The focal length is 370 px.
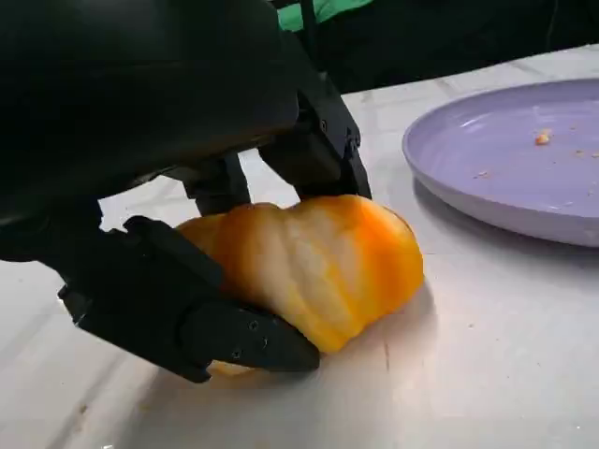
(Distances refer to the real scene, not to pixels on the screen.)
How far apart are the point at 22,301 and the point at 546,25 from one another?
861 millimetres

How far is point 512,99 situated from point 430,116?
0.237 feet

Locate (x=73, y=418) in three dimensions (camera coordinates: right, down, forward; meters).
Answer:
(-0.085, 0.071, 0.134)

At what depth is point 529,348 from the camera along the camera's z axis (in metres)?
0.121

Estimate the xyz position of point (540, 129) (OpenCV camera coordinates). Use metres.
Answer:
(0.163, -0.067, 0.252)

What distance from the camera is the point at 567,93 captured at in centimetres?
26.2

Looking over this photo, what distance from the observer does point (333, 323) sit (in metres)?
0.117

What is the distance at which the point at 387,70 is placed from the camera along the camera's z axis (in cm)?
75.1

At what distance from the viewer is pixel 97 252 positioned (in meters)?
0.077

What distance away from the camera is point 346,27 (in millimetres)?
743

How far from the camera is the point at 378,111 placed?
1.266ft

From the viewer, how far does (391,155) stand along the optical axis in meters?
0.281

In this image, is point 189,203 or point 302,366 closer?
point 302,366

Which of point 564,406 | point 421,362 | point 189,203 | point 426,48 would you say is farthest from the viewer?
point 426,48

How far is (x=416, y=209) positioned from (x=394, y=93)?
0.907 feet

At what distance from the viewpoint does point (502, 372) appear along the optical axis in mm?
116

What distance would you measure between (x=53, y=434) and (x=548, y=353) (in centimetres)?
17.2

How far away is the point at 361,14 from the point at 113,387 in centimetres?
78.1

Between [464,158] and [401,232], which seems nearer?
[401,232]

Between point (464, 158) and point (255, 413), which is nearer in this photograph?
point (255, 413)

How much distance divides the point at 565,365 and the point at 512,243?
0.066m

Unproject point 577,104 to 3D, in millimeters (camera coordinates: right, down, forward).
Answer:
(194, -87, 259)

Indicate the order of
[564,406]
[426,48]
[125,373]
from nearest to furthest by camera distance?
[564,406] < [125,373] < [426,48]
